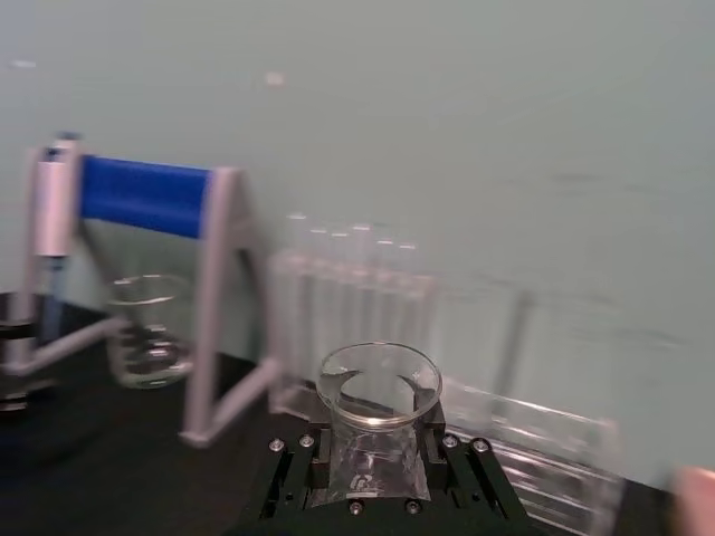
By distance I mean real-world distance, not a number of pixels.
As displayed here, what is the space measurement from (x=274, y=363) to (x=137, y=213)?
9.48 inches

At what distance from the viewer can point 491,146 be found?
39.5 cm

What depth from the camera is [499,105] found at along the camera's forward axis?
0.38 m

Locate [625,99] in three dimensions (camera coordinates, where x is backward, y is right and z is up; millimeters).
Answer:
(-344, 213, 133)

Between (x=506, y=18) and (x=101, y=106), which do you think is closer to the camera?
(x=506, y=18)

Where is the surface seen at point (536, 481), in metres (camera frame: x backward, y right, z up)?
(-0.411, 0.171, -0.201)

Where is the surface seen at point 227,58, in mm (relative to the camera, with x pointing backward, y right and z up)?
(-483, -141, 232)

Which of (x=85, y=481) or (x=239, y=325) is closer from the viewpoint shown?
(x=85, y=481)

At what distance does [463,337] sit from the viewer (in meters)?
0.46

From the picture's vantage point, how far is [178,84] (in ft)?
1.71

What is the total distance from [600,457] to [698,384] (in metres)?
0.11

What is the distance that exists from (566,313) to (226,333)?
1.413 ft

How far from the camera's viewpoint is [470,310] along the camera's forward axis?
449 mm

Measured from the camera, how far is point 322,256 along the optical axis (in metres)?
0.44

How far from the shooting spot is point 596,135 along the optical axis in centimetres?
35.9

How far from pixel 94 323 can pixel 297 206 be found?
415 millimetres

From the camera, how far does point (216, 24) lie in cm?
47.5

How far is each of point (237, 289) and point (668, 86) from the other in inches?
19.42

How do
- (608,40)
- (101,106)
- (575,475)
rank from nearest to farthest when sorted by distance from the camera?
(608,40)
(575,475)
(101,106)

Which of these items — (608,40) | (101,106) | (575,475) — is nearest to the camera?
(608,40)

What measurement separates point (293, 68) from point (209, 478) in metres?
0.41

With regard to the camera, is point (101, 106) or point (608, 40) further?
point (101, 106)

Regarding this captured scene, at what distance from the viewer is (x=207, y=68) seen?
0.50m
